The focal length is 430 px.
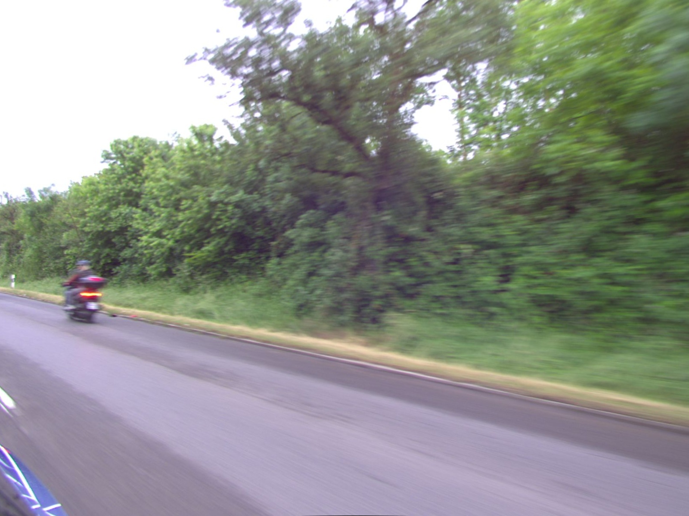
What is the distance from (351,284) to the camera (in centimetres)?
1162

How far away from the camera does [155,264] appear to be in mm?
24445

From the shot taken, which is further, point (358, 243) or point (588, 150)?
point (358, 243)

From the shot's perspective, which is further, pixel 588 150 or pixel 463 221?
pixel 463 221

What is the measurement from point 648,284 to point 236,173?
14596 mm

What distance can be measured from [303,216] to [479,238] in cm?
640

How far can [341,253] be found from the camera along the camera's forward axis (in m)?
11.6

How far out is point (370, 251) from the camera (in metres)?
12.4

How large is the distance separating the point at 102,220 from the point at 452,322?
23909mm

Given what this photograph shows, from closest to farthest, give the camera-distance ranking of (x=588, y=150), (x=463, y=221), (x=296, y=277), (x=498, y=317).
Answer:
(x=588, y=150) < (x=498, y=317) < (x=463, y=221) < (x=296, y=277)

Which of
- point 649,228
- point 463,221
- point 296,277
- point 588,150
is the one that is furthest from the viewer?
point 296,277

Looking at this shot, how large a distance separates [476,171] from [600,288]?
5765mm

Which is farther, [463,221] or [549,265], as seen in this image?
[463,221]

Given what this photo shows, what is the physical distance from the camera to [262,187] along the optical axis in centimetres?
1769

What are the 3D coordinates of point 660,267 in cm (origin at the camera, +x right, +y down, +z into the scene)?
(561, 16, 745)

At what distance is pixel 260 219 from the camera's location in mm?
17024

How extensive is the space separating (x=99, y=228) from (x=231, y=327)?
621 inches

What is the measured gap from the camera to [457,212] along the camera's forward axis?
1092 cm

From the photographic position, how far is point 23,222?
3922cm

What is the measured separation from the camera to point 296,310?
41.9 feet

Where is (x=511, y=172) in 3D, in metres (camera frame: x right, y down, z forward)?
(4.59, -2.29, 11.69)

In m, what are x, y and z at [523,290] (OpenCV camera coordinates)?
(3.72, 0.65, 8.80)

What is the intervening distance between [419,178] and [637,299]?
5110mm
